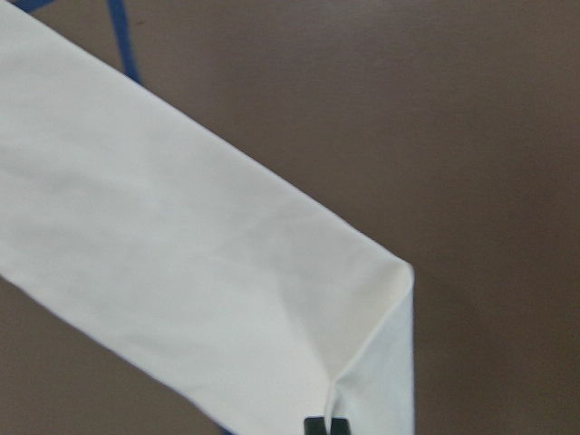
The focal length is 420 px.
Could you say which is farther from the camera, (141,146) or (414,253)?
(141,146)

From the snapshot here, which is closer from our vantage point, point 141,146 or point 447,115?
point 447,115

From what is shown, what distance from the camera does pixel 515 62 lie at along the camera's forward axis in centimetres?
19.1

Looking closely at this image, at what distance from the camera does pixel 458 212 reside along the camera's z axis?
19.8 cm

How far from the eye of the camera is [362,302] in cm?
20.6

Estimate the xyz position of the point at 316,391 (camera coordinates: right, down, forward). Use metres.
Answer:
(0.013, 0.089, 0.211)

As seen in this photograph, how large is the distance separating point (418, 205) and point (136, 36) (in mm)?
178

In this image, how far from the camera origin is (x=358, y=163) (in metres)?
0.21

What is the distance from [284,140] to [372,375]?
0.12 metres

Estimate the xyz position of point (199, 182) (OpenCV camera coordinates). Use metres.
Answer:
(-0.049, -0.018, 0.226)

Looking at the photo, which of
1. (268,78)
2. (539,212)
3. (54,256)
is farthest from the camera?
(54,256)

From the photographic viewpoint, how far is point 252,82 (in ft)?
0.72

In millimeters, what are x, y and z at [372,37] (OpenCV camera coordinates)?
(40, -87, 204)

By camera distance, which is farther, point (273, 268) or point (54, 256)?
point (54, 256)

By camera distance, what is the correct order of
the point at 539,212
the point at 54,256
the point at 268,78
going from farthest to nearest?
the point at 54,256 → the point at 268,78 → the point at 539,212

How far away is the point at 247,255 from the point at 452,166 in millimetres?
111

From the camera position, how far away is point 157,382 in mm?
234

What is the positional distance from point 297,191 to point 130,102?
10.8cm

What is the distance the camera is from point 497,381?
19.3cm

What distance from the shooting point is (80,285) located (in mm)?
244

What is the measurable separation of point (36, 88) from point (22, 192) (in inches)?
2.47

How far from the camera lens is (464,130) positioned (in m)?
0.20

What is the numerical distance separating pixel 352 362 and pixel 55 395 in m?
0.18
